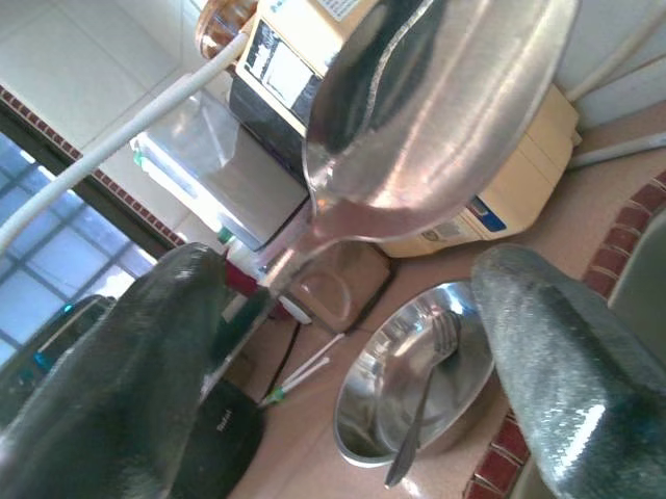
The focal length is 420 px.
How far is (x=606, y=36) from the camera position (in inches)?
13.27

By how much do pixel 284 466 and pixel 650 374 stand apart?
0.429 m

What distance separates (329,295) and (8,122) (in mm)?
839

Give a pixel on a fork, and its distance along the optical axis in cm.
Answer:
(421, 406), 30.0 cm

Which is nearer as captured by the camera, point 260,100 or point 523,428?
point 523,428

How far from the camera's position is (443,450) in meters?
0.270

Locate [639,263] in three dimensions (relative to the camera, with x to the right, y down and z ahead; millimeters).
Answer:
(211, 13, 279)

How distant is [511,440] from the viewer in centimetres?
24.1

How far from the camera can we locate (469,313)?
1.093ft

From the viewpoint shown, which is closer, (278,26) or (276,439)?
(278,26)

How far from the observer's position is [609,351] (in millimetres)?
62

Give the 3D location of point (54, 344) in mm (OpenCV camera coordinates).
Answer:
(-287, 105, 432)

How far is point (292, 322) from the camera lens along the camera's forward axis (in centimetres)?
75.5

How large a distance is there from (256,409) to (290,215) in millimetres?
249

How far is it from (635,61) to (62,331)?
1.954 ft

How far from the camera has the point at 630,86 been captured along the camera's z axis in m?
0.352

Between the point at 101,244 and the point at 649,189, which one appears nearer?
the point at 649,189

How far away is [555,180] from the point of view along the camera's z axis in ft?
1.132
